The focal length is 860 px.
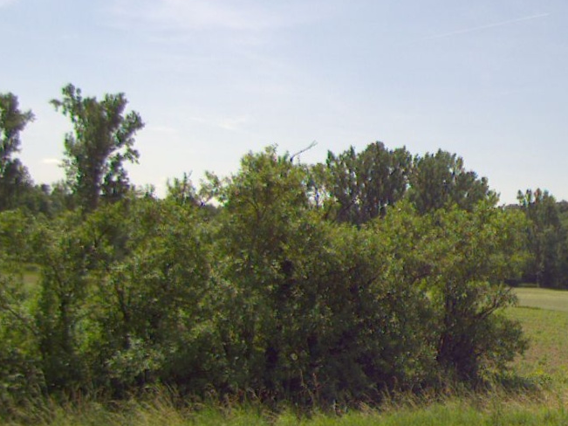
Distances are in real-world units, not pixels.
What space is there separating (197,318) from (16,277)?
3.44m

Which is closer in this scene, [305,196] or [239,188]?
[239,188]

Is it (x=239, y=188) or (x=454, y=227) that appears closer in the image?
(x=239, y=188)

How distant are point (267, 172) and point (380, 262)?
3.74 meters

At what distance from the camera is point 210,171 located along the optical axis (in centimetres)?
1657

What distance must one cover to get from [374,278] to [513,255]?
5.57m

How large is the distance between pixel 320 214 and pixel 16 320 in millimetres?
5887

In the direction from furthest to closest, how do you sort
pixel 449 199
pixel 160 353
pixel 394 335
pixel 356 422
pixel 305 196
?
pixel 449 199 > pixel 305 196 > pixel 394 335 > pixel 160 353 > pixel 356 422

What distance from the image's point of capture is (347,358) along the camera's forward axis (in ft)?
53.8

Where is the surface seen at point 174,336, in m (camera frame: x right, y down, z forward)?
(-1.87, 2.11, 15.88)

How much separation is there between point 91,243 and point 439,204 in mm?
7795

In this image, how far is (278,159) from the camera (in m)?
19.5

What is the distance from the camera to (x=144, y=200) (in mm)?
18010

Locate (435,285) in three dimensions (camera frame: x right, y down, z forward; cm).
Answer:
(346, 156, 1960)

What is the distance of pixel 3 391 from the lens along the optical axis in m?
15.1

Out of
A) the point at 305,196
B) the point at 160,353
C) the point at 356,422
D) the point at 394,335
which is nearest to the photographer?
the point at 356,422

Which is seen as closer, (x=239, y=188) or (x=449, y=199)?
(x=239, y=188)

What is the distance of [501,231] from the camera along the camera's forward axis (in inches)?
743

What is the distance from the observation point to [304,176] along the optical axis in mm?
18004

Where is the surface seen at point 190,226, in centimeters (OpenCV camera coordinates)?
(-166, 26, 1688)

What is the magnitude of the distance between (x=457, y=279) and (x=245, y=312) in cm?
550

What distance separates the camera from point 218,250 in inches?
754

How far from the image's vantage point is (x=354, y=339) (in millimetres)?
16876
